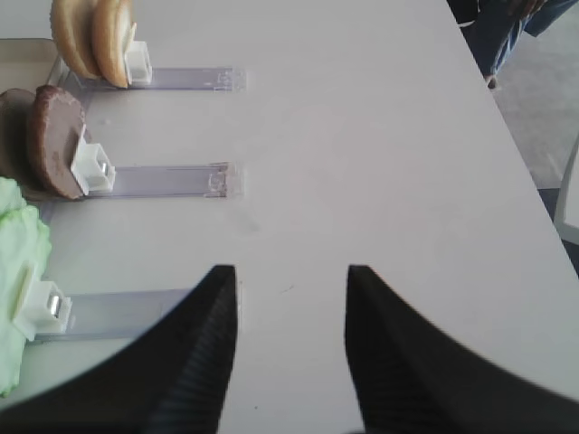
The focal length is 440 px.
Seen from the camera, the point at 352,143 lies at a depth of 17.6 in.
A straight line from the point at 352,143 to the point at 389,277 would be 5.9 in long.
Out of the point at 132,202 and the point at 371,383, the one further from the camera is the point at 132,202.
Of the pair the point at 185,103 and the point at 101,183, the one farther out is the point at 185,103.
